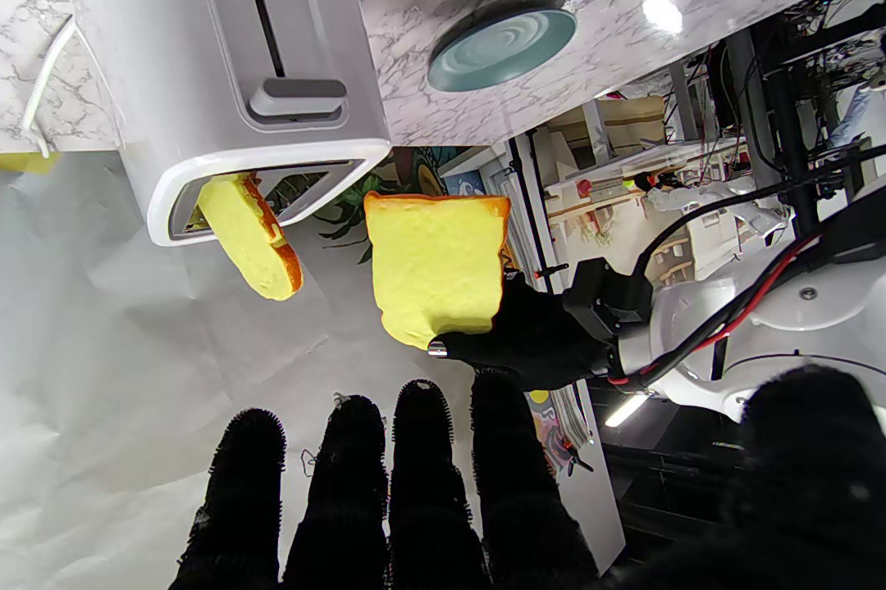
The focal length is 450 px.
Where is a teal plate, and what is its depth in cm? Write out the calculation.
Pixel: (500, 50)
Endpoints: (428, 75), (576, 26)
Span in pixels = √((576 - 428)² + (75 - 26)²) = 156 px
True span ≈ 18.0 cm
Distance = focal length · true span / span in pixels = 450 · 18.0 / 156 = 51.9 cm
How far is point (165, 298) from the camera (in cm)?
85.7
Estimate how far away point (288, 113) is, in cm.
21.7
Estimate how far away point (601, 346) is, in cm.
32.4
